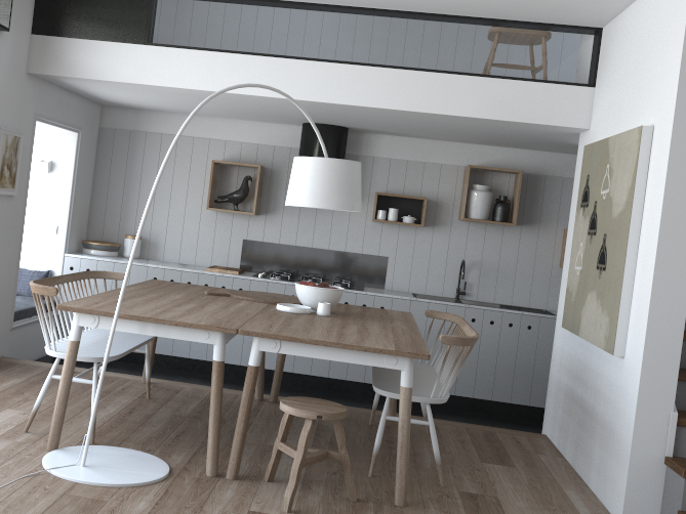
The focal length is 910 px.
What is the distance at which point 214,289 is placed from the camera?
632 centimetres

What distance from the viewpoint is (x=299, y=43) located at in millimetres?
6472

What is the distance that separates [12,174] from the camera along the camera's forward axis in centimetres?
641

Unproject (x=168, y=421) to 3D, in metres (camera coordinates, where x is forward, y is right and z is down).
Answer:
(5.47, -1.06, 1.00)

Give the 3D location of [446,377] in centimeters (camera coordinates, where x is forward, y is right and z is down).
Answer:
(534, 59, 69)

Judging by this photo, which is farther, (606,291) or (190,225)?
(190,225)

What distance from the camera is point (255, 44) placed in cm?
648

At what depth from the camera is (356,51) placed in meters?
6.46

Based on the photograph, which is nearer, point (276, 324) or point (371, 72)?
point (276, 324)

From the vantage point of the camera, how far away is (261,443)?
5.26 meters

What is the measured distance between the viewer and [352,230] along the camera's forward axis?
834 cm

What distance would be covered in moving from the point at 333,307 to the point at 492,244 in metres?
2.66

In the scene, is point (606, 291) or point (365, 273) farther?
point (365, 273)

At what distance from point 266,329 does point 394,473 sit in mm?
1152

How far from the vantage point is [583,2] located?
5.72 metres

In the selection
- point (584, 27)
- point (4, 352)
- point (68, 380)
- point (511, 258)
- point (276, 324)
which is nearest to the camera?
point (68, 380)

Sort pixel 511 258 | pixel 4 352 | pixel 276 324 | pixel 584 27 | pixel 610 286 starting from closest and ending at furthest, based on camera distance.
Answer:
1. pixel 276 324
2. pixel 610 286
3. pixel 584 27
4. pixel 4 352
5. pixel 511 258

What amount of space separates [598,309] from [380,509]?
1840mm

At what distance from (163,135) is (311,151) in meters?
1.48

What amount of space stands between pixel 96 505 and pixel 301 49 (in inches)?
147

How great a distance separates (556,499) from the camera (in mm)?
4998

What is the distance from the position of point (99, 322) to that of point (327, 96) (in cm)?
264

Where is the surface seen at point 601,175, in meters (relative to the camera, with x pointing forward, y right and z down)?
(5.65, 1.55, -0.50)
